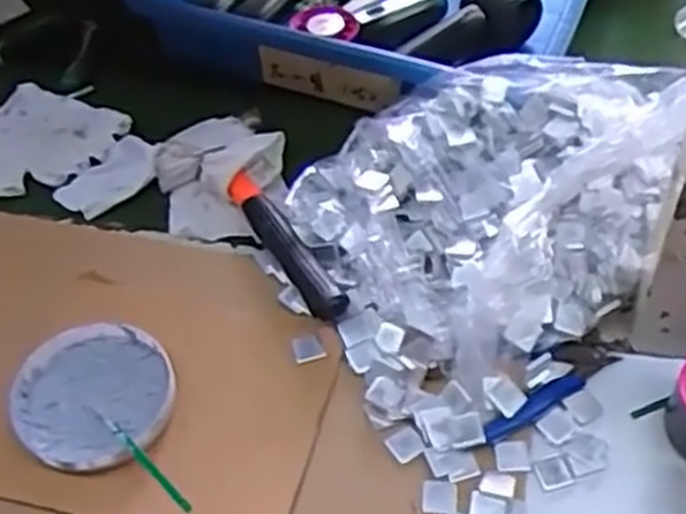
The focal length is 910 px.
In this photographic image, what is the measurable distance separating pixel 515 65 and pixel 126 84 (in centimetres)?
40.1

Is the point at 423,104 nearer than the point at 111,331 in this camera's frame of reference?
No

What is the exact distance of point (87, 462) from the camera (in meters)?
0.559

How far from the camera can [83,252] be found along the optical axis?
0.683 metres

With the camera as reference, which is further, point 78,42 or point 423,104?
point 78,42

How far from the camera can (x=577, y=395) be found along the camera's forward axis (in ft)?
1.914

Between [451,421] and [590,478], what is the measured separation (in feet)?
0.297

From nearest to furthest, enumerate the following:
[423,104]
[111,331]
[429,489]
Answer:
1. [429,489]
2. [111,331]
3. [423,104]

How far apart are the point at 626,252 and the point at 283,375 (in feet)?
0.786

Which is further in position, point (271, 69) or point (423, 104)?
point (271, 69)

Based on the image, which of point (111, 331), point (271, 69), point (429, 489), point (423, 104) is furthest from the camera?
point (271, 69)

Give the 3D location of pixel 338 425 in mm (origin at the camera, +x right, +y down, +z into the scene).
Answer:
(-3, 107, 579)

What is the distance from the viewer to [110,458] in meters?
0.559

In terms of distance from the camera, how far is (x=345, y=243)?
65.2 cm

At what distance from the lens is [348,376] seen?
603 mm

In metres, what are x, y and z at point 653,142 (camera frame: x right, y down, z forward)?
(0.209, -0.077, 0.609)

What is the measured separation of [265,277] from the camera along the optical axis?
651 millimetres

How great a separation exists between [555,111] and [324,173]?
0.568ft

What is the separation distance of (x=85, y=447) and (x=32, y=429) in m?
0.040

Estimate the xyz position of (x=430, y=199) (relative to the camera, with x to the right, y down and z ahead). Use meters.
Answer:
(0.064, -0.042, 0.663)

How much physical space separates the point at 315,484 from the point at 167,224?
0.259 metres

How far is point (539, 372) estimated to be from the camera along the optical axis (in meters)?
0.578

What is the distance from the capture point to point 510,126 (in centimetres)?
66.6
